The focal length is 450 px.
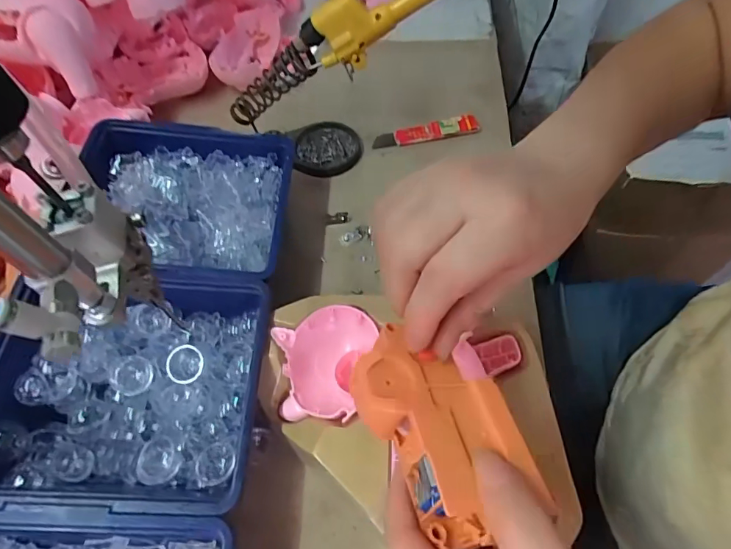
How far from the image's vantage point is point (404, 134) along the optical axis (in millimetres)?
445

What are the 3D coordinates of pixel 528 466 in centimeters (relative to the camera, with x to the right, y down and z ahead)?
(6.2, 7.3, 17.2)

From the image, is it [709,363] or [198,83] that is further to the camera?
[198,83]

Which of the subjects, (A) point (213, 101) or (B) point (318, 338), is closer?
(B) point (318, 338)

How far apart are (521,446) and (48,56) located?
1.459 ft

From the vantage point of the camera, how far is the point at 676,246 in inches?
29.17

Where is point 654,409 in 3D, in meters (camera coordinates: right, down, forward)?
(0.194, 0.091, 0.302)

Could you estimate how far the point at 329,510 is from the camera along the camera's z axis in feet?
0.954

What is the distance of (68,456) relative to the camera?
28.0 cm

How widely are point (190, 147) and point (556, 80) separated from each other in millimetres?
650

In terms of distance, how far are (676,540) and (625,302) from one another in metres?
0.220

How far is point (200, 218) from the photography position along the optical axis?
0.363 metres

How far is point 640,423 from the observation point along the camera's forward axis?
31.0 cm

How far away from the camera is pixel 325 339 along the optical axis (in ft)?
1.036

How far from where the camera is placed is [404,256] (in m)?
0.185

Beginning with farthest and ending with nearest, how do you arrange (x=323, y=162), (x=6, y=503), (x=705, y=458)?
(x=323, y=162), (x=705, y=458), (x=6, y=503)

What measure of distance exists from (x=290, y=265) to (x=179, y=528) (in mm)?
204

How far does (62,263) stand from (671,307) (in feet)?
1.557

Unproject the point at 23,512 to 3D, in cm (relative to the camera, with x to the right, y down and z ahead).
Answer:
(-17.5, 12.1, 23.0)

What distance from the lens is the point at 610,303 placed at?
0.439m

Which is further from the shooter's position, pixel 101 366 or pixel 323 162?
pixel 323 162

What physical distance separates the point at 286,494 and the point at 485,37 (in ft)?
1.637

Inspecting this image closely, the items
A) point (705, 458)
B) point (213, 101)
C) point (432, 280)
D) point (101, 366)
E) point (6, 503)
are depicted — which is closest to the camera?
point (432, 280)
